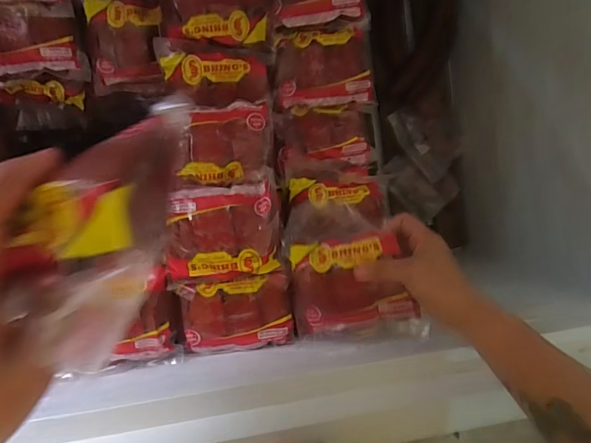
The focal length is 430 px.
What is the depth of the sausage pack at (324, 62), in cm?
53.7
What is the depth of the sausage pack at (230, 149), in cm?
47.4
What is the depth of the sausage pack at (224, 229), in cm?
45.3
